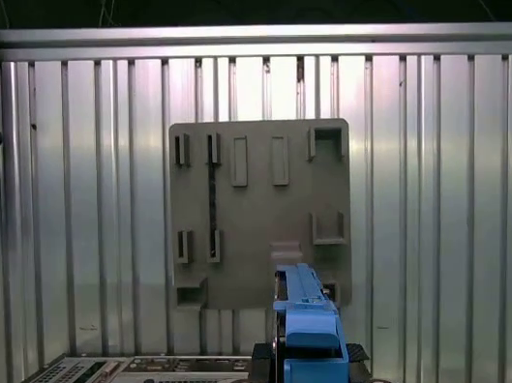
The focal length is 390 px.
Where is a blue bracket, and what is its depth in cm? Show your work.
Pixel: (316, 375)
Endpoints: (285, 355), (345, 350)
Size in the image = sqrt((345 - 285)**2 + (355 - 350)**2) = 60 px
Actual size ~ 2.0 cm
Distance from the camera = focal length * actual size / size in the image = 390 * 2.0 / 60 = 13.0 cm
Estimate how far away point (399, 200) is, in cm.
45.2
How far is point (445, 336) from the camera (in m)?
0.457
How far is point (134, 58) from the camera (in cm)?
45.1
